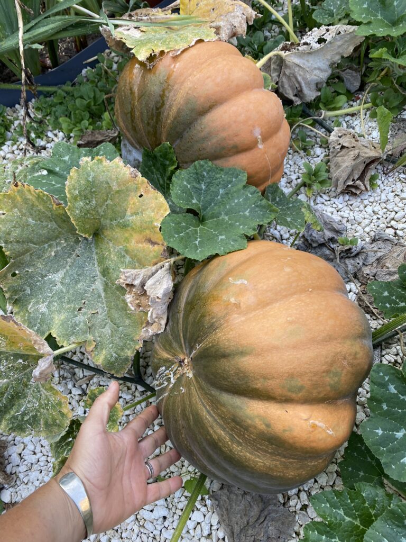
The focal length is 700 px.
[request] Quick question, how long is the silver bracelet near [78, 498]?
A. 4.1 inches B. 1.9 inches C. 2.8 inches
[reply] C.
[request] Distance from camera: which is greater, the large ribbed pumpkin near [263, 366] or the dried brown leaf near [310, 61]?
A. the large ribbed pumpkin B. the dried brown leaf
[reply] B.
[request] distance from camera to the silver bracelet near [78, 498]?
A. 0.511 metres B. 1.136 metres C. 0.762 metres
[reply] C.
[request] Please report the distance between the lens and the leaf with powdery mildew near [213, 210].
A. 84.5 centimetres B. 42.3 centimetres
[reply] A.
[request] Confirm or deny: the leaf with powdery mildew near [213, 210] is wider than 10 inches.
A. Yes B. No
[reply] B.
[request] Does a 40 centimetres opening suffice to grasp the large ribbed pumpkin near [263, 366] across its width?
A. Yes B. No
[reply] A.
